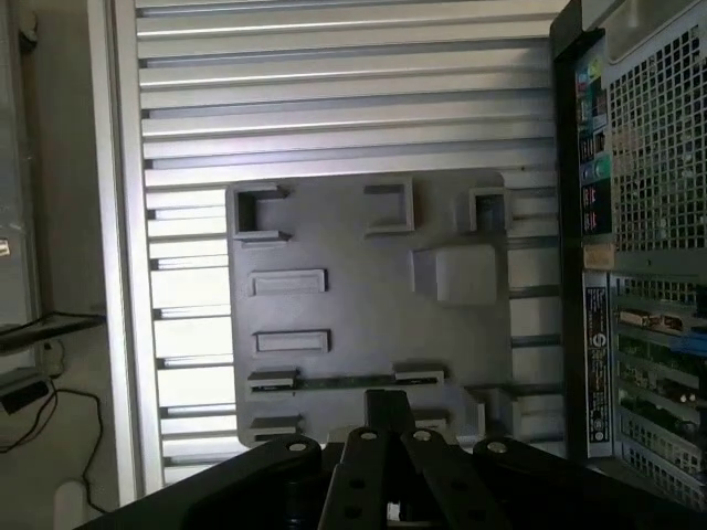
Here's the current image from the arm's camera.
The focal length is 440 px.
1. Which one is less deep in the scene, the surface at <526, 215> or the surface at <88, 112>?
Of the surface at <526, 215> and the surface at <88, 112>, the camera is closer to the surface at <526, 215>.
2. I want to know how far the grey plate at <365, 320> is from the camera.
Relative to the camera, the grey plate at <365, 320> sits at a depth of 33.7 centimeters.
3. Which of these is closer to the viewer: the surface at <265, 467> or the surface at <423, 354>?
Of the surface at <265, 467> and the surface at <423, 354>, the lower depth value goes to the surface at <265, 467>.
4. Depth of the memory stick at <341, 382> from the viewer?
The camera is separated from the memory stick at <341, 382> by 33.1 centimeters.
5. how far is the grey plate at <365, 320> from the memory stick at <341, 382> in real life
The estimated distance from the grey plate at <365, 320> to the memory stick at <341, 382> is 5.0 centimeters.
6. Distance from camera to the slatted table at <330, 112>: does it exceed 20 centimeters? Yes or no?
Yes.
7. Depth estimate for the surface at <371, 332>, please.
The z-distance from the camera to the surface at <371, 332> is 33.7 centimeters.
